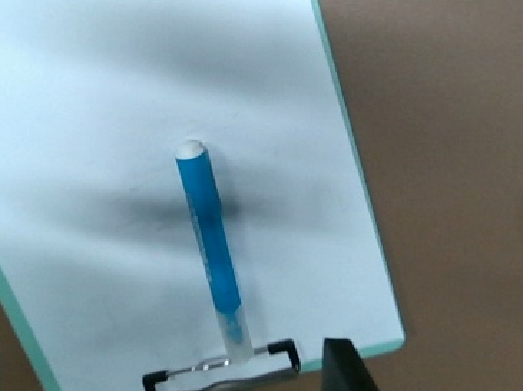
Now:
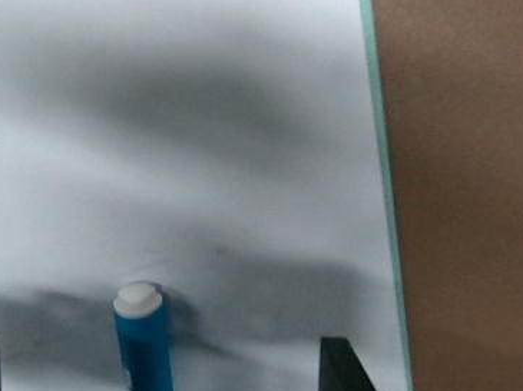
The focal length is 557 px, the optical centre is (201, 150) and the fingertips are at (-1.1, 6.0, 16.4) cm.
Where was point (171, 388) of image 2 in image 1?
[219, 204]
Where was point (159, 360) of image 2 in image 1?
[209, 184]
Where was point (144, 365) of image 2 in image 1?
[199, 189]
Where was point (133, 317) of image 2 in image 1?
[188, 158]
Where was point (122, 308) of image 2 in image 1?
[180, 155]
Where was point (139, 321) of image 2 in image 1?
[192, 160]
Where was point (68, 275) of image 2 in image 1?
[144, 143]
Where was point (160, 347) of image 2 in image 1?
[209, 177]
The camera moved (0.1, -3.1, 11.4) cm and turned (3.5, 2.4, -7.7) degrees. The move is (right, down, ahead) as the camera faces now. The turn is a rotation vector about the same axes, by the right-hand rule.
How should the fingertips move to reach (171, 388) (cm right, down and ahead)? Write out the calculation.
Match in image 1: (219, 204)
Lens distortion: small
Corrected for the turn = (219, 204) rotated by (-3.5, -2.4, 7.7) degrees = (186, 239)
Parallax in y = 239 - 388 = -149 px
Pixels from centre = 239 - 150 = 89 px
Depth = (focal length * move down - pixels from centre * move ahead) / parallax = (557 * (-3.1) - 89 * 11.4) / (-149) = (-1726.7 - 1014.6) / (-149) = -2741.3 / (-149) = 18.4 cm
Right of the camera = (x - centre x) * depth / focal length = (171 - 201) * 18.4 / 557 = -1.0 cm
Down from the camera = (y - centre y) * depth / focal length = (388 - 150) * 18.4 / 557 = 7.9 cm
From the fingertips = (right, down, depth) - fingertips = (-1.0, 7.9, 18.4) - (-1.1, 6.0, 16.4) = (0.1, 1.9, 2.0) cm
Is that point where the fingertips would close? no
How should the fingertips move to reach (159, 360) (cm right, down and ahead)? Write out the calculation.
Match in image 1: (209, 184)
Lens distortion: small
Corrected for the turn = (209, 184) rotated by (-3.5, -2.4, 7.7) degrees = (179, 217)
Parallax in y = 217 - 360 = -143 px
Pixels from centre = 217 - 150 = 67 px
Depth = (focal length * move down - pixels from centre * move ahead) / parallax = (557 * (-3.1) - 67 * 11.4) / (-143) = (-1726.7 - 763.8) / (-143) = -2490.5 / (-143) = 17.4 cm
Right of the camera = (x - centre x) * depth / focal length = (159 - 201) * 17.4 / 557 = -1.3 cm
Down from the camera = (y - centre y) * depth / focal length = (360 - 150) * 17.4 / 557 = 6.6 cm
From the fingertips = (right, down, depth) - fingertips = (-1.3, 6.6, 17.4) - (-1.1, 6.0, 16.4) = (-0.2, 0.6, 1.0) cm
Is that point where the fingertips would close? maybe
